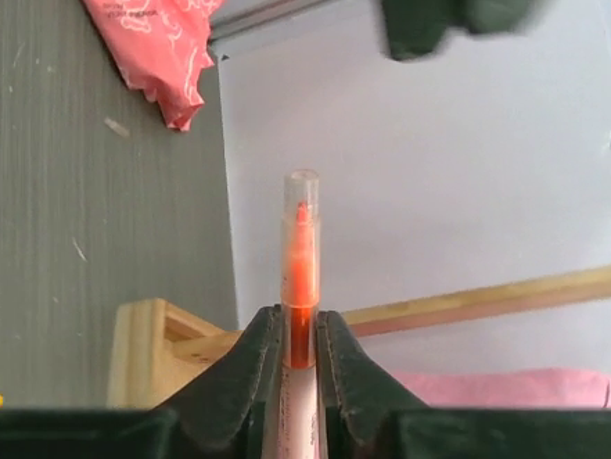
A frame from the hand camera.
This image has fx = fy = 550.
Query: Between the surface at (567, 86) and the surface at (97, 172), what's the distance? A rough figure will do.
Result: 62 cm
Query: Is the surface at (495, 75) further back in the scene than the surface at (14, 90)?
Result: yep
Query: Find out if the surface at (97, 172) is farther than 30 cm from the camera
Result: yep
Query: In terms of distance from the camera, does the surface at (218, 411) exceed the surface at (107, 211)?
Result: nope
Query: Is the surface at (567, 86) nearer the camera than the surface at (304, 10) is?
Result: yep
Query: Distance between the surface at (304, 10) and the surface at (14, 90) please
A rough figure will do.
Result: 56 cm
